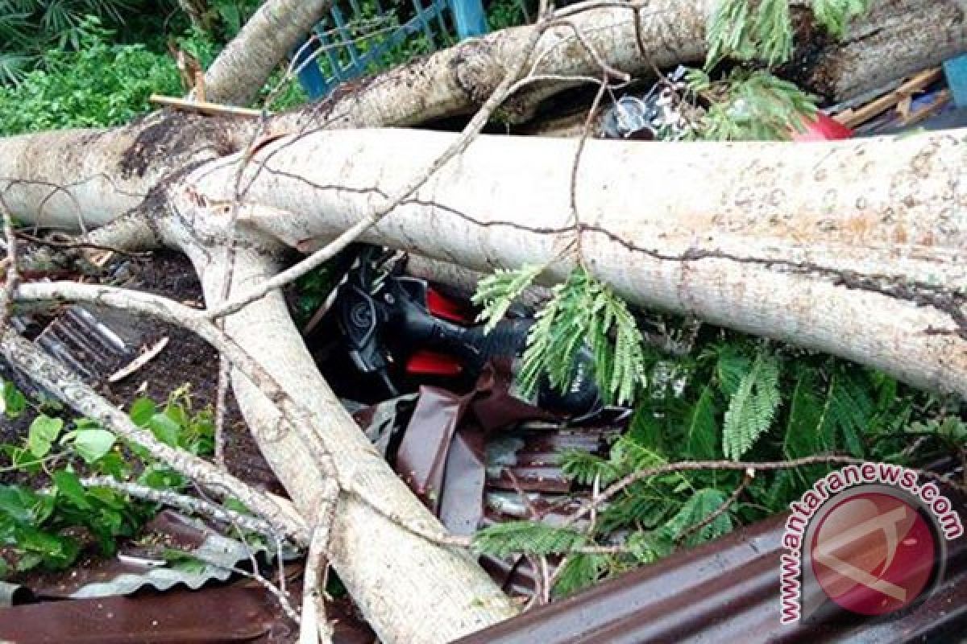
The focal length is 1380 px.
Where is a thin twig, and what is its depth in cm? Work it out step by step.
Pixel: (183, 503)
Edge pixels: (80, 480), (275, 532)
Apparent size = sqrt((275 - 80)^2 + (532 - 480)^2) = 202 px
Physical size ≈ 55.8 cm
Distance = focal length * physical size / apparent size = 1380 * 55.8 / 202 = 381.2 cm
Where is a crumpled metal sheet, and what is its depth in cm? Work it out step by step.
Pixel: (150, 566)
Edge pixels: (32, 589), (284, 552)
Apparent size = sqrt((284 - 32)^2 + (589 - 552)^2) = 255 px
Physical size ≈ 70.3 cm
Distance = focal length * physical size / apparent size = 1380 * 70.3 / 255 = 380.4 cm
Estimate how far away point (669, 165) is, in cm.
327.6
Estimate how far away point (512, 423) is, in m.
4.136
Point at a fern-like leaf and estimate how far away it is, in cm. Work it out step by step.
Pixel: (579, 331)
Edge pixels: (536, 319), (643, 364)
Apparent size = sqrt((643 - 536)^2 + (364 - 319)^2) = 116 px
Physical size ≈ 27.7 cm
Distance = focal length * physical size / apparent size = 1380 * 27.7 / 116 = 329.5 cm
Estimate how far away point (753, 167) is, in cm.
311.3
